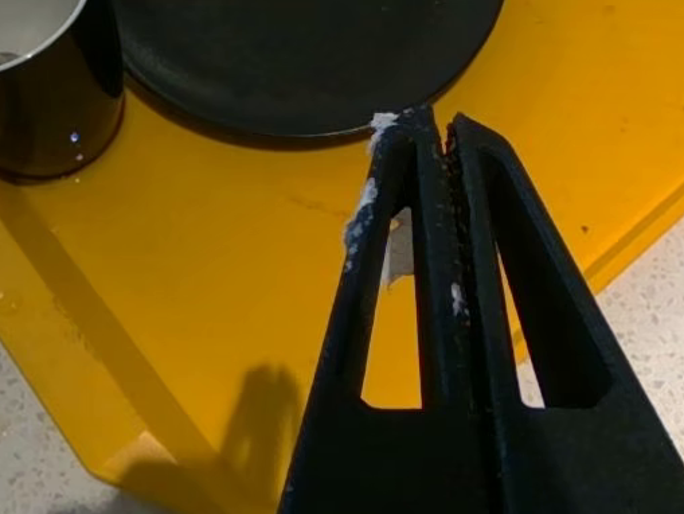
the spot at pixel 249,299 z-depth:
368 mm.
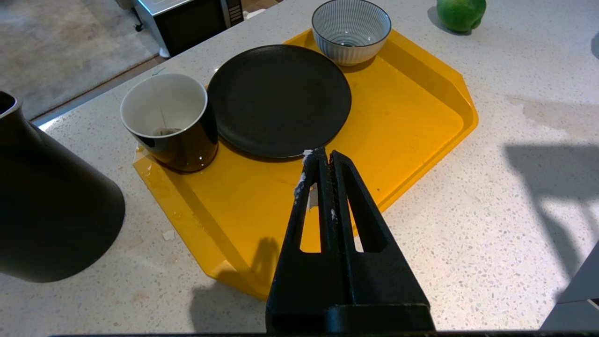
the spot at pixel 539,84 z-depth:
472 mm.
